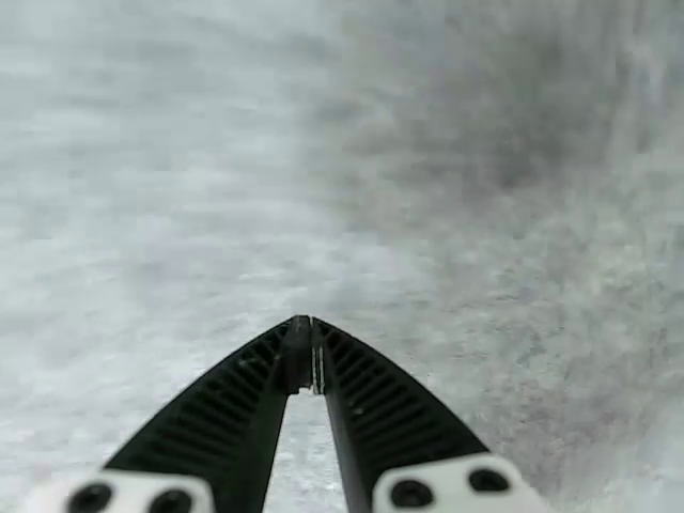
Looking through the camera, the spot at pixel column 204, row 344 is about 17 centimeters away.
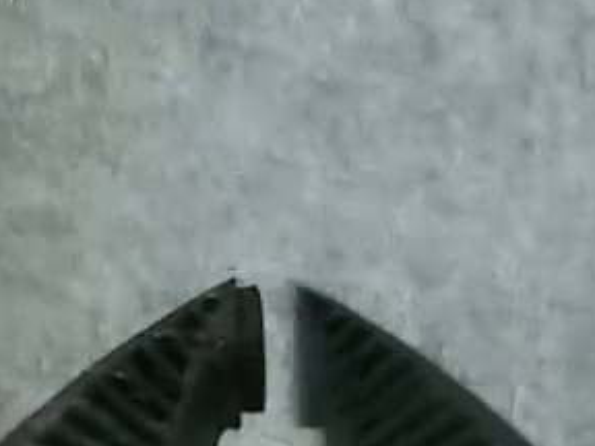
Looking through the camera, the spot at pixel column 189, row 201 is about 27 centimeters away.
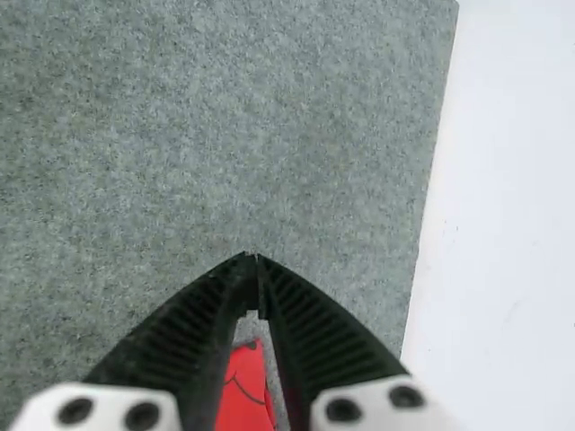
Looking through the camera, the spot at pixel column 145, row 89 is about 28 centimeters away.
